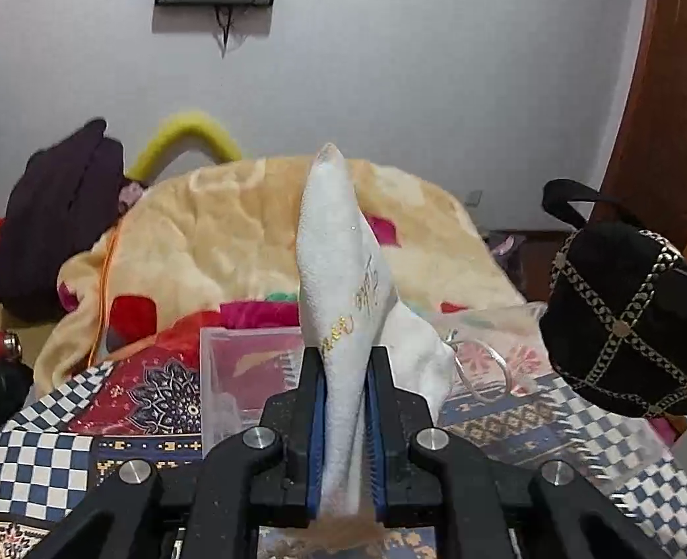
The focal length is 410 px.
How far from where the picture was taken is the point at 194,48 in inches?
45.58

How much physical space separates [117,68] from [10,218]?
2.729ft

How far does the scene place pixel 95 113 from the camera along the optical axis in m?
1.16

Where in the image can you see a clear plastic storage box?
(249, 380)

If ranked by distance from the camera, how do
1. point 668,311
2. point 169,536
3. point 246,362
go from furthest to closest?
1. point 246,362
2. point 668,311
3. point 169,536

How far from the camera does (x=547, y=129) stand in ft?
5.76

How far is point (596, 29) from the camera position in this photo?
1.48 m

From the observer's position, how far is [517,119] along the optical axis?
1681 millimetres

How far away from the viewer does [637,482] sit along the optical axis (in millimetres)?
232

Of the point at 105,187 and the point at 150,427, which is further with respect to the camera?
the point at 105,187

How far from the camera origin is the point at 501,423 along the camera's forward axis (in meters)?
0.28

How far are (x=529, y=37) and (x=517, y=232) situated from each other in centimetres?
106.0

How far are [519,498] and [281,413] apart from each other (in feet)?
0.19

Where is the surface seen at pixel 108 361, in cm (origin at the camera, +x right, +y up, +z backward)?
(-25.6, -9.3, -38.5)

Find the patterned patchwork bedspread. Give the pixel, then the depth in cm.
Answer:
[150,400], 31.9 cm

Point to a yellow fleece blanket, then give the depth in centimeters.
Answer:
(229, 241), 66.3 centimeters

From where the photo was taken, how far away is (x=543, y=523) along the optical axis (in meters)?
0.06

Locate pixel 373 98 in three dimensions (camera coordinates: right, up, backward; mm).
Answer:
(114, 696, -1451)

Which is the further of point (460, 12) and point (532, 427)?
point (460, 12)

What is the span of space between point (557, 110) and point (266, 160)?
1.66 meters
